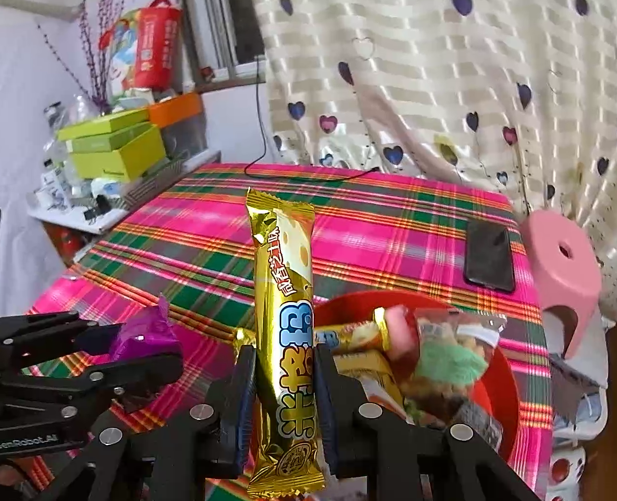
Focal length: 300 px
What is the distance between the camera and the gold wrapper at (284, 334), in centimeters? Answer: 11 cm
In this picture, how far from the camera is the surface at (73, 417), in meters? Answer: 0.08 m
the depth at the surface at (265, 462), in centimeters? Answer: 9 cm
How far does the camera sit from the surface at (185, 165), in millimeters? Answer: 825 mm
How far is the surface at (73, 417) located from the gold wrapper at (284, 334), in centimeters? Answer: 10 cm
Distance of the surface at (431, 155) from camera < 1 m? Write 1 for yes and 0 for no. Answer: 1
